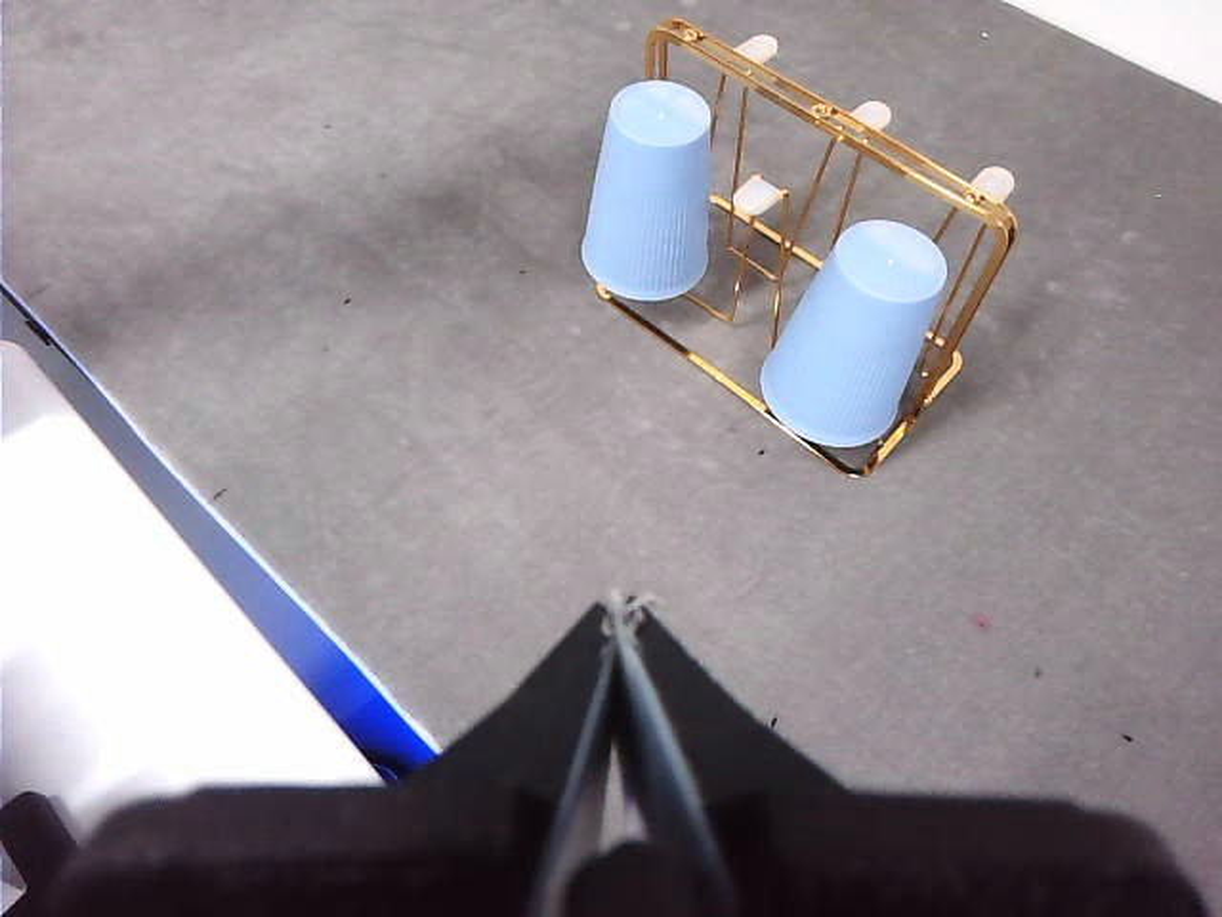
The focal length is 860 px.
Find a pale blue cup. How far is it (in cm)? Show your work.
Location: (646, 228)
Opposite edges: (643, 298), (649, 81)
Size in the image = √((649 - 643)² + (298 - 81)²) = 217 px
Actual size ≈ 12.1 cm
Depth = focal length · actual size / size in the image = 860 · 12.1 / 217 = 48.0 cm
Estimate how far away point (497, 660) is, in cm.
46.5
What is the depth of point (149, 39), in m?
0.710
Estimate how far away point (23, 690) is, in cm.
43.6
